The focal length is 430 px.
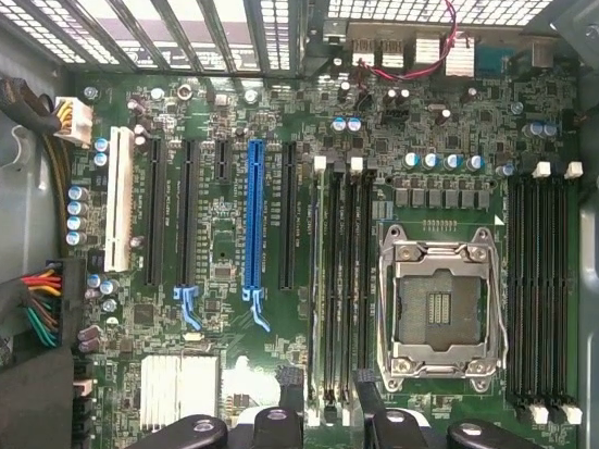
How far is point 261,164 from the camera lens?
262 millimetres

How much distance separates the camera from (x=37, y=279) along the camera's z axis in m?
0.227

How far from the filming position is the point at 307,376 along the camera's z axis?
266 mm

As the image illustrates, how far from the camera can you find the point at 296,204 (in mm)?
270

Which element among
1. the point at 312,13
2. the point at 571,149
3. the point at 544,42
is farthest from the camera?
the point at 571,149

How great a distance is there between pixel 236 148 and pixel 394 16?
0.120 meters

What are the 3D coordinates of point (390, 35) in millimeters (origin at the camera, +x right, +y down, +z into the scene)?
(54, -112, 252)

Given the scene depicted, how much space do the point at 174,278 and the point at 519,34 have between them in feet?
0.831

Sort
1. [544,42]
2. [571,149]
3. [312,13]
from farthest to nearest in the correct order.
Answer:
[571,149], [544,42], [312,13]

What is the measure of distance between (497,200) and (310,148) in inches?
4.92

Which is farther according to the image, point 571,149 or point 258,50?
point 571,149

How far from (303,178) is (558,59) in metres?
0.183

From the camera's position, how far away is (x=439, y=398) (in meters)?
0.268

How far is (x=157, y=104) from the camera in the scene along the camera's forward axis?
0.272 metres

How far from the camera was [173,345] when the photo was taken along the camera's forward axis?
0.267 metres

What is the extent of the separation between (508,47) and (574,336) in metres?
0.187

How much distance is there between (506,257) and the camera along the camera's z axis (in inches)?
10.72

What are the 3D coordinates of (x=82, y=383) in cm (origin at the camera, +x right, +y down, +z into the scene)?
(-13.2, 9.6, 26.0)

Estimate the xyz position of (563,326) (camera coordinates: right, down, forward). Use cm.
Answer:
(16.8, 6.5, 26.8)

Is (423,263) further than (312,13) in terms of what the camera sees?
Yes

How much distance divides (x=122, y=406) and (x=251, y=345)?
0.088m

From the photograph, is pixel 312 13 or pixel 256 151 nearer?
pixel 312 13

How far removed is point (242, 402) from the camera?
0.873 ft
